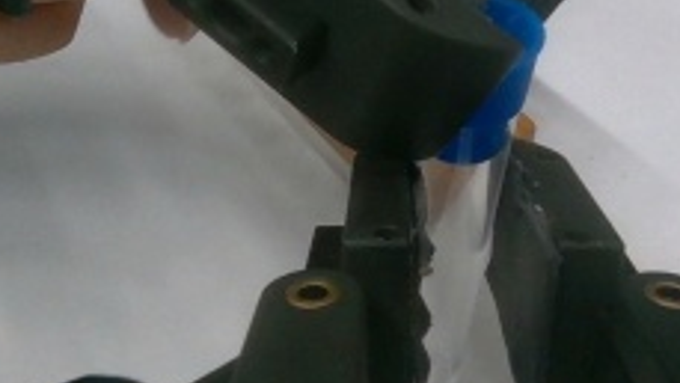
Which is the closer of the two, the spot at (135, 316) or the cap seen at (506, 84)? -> The cap seen at (506, 84).
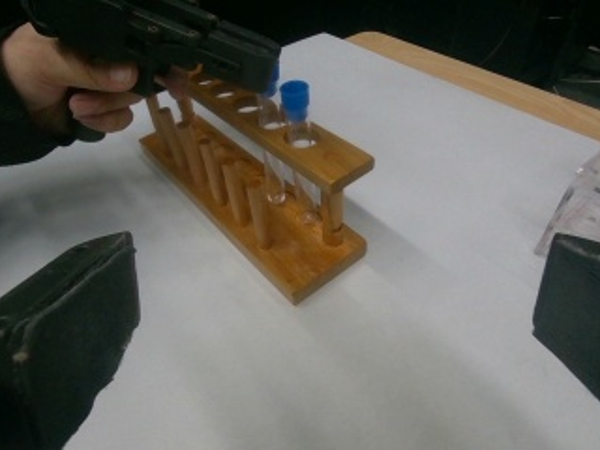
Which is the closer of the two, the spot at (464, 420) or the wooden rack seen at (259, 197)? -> The spot at (464, 420).
